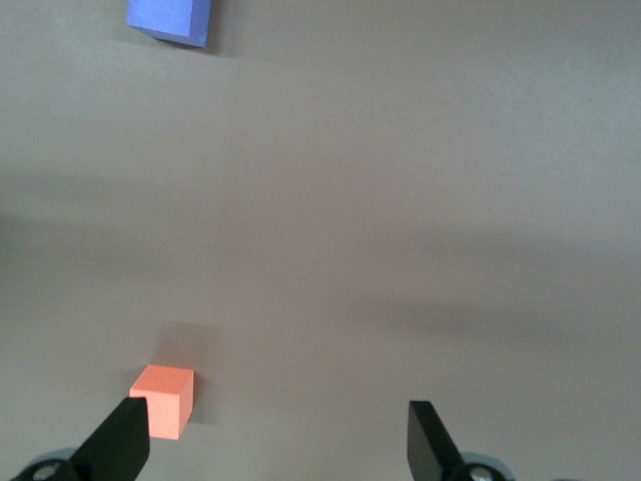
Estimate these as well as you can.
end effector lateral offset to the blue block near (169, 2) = Left 11.8 centimeters.
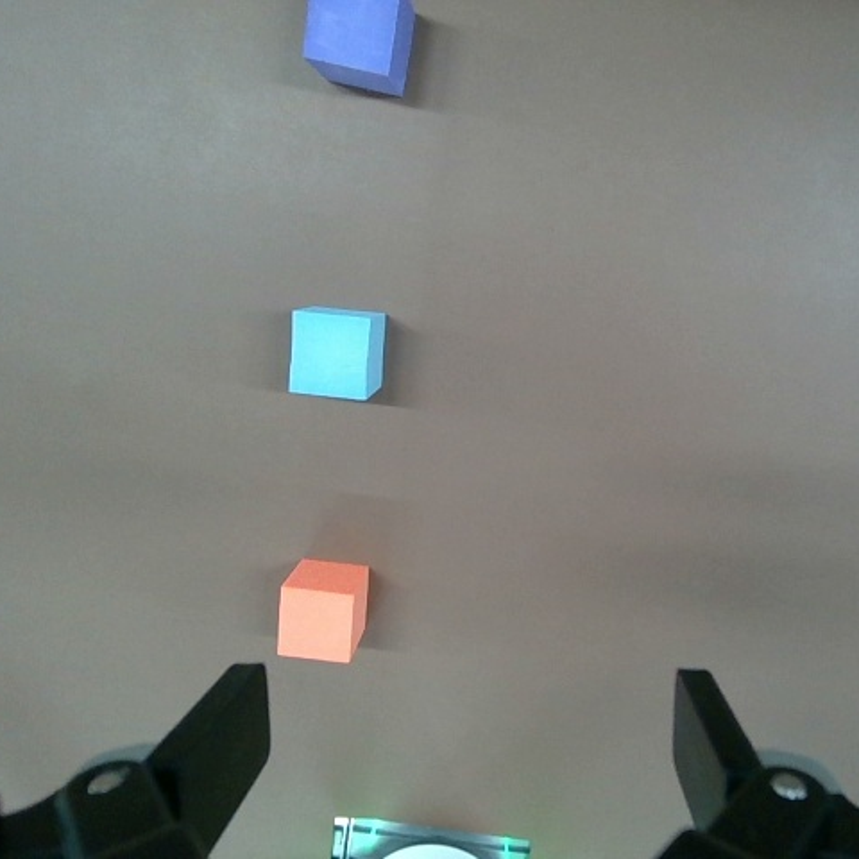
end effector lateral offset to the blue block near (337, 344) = Left 12.3 centimeters.
